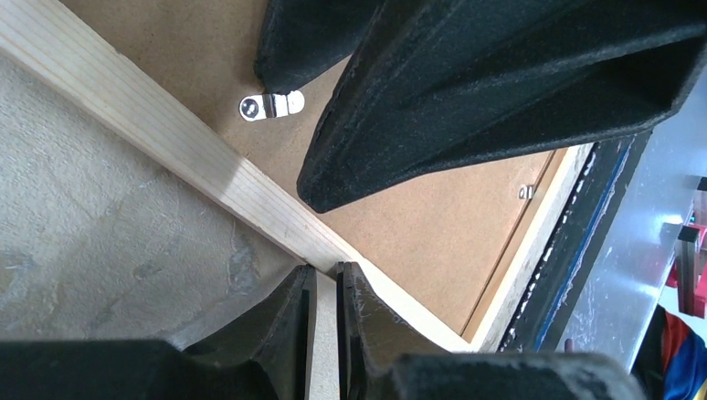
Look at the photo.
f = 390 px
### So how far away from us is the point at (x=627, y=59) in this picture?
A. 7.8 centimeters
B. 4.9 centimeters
A

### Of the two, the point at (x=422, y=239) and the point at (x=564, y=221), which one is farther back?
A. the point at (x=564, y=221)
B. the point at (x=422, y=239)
A

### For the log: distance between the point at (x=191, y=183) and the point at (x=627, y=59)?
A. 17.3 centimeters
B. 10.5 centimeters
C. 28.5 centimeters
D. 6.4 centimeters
B

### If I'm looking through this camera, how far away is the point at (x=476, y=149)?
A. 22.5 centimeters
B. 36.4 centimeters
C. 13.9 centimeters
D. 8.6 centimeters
D

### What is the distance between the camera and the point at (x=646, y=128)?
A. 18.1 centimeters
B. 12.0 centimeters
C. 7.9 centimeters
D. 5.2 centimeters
C

